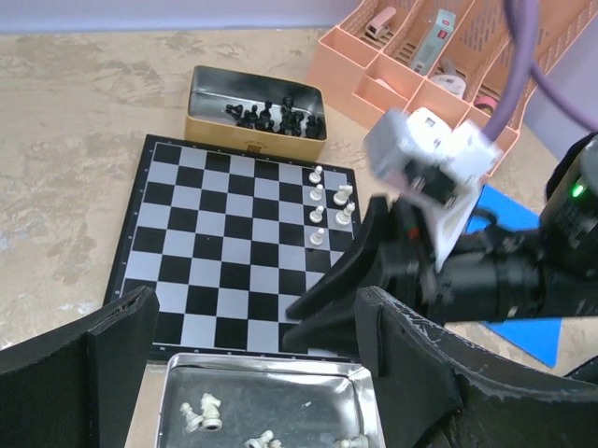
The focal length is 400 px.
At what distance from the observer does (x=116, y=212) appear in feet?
1.474

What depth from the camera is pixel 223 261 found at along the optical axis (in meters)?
0.436

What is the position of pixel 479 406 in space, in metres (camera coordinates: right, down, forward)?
(0.029, 0.029, 0.065)

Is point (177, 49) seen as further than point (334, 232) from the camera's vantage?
Yes

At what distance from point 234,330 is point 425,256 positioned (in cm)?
24.1

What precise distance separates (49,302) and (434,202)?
1.205 feet

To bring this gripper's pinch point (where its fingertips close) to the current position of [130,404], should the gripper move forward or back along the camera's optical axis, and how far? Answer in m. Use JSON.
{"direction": "back", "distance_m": 0.029}

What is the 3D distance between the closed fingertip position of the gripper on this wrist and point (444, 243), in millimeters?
110

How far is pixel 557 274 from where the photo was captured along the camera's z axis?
8.88 inches

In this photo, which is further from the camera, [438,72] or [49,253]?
[438,72]

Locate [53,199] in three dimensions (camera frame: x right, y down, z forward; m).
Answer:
(-0.275, -0.028, 0.436)

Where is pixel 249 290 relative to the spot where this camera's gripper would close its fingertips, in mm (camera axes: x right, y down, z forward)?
(-39, 45, 279)

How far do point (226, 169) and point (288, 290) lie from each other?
0.177 metres

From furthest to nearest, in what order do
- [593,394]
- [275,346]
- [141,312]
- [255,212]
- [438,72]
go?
[438,72] → [255,212] → [275,346] → [141,312] → [593,394]

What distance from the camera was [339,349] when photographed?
282mm

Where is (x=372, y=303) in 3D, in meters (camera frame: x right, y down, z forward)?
(0.025, 0.027, 0.136)

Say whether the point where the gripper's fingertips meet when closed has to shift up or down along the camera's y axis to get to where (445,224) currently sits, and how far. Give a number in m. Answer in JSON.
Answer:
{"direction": "up", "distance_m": 0.026}

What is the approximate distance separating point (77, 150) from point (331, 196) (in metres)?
0.323

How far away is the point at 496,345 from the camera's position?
1.634ft

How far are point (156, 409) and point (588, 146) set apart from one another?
1.215 ft

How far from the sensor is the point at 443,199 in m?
0.196

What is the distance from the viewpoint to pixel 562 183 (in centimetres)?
19.7

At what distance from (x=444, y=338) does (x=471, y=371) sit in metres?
0.022

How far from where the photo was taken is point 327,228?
502 millimetres

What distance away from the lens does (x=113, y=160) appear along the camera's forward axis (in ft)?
1.596

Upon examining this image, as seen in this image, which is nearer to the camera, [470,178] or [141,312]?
[141,312]

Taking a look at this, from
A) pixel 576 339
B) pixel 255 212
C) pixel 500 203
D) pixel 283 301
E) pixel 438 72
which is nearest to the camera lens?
pixel 283 301
